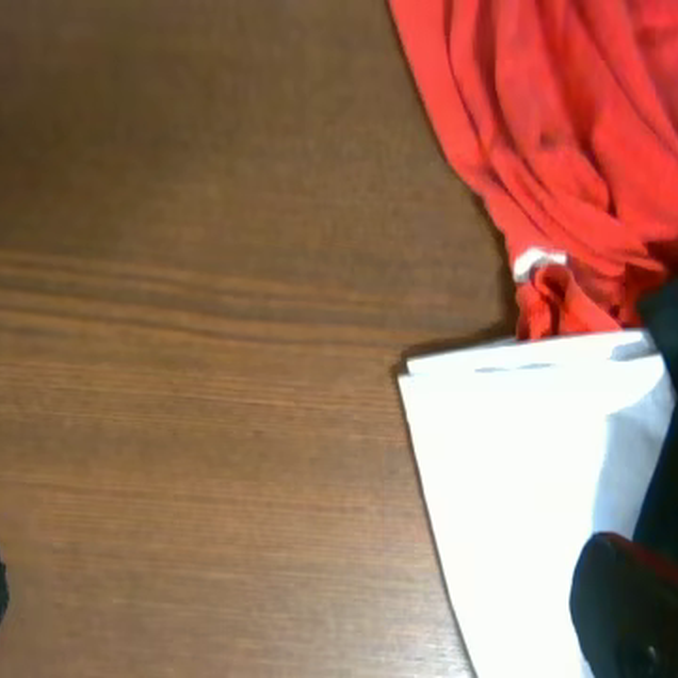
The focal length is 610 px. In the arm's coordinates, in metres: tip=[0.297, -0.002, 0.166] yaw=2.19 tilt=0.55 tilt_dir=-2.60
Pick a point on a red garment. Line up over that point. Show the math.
Red garment: pixel (567, 83)
Going straight down, the gripper lands at: (270, 461)
Offset right in the image ≈ 0.133 m
Offset up in the image ≈ 0.173 m
Image right, in the arm's axes = (cos(yaw), sin(yaw)) = (cos(2.19), sin(2.19)) = (-0.580, 0.814)
Image up, in the arm's axes = (-sin(yaw), cos(yaw)) = (-0.814, -0.580)
Move = offset right × image right + offset up × image up = 0.133 × (-0.580, 0.814) + 0.173 × (-0.814, -0.580) = (-0.218, 0.008) m
New position = tip + move = (0.297, -0.002) + (-0.218, 0.008) = (0.079, 0.006) m
Length of the move = √((-0.218)² + 0.008²) = 0.218 m
Lined up before the move (within 0.02 m)? 0.218 ≥ 0.02, so no
